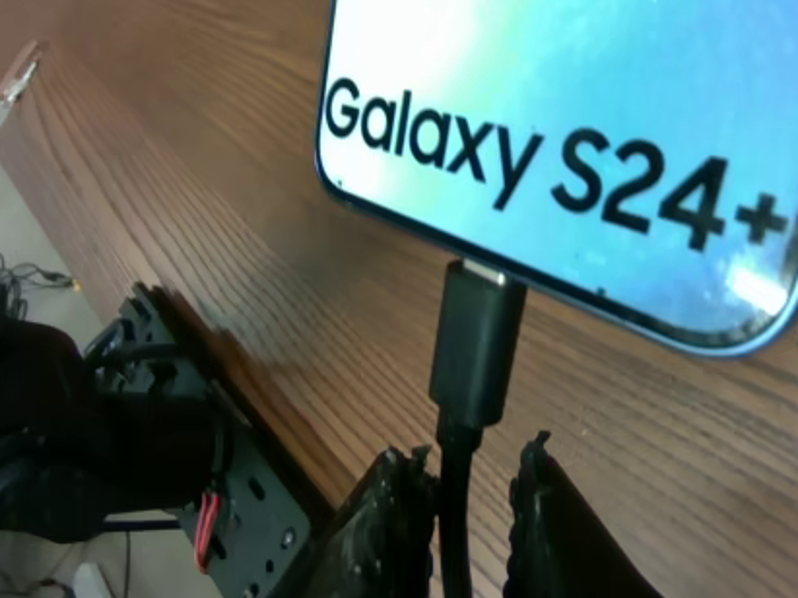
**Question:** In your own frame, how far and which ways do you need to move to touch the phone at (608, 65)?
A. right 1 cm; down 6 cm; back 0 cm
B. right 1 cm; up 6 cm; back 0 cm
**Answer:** B.

